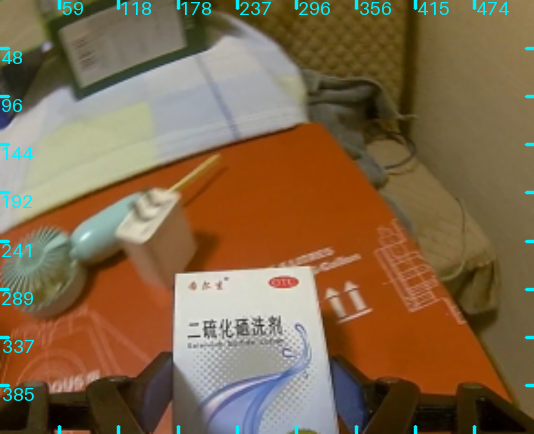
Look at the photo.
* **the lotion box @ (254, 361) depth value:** 13 cm
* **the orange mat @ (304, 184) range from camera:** 30 cm
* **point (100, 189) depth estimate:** 32 cm
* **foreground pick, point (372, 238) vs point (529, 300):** point (372, 238)
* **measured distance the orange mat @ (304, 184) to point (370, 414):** 23 cm
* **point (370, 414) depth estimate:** 9 cm
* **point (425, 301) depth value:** 22 cm
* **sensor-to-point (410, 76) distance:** 84 cm
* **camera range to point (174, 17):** 45 cm
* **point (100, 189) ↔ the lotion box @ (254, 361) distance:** 26 cm
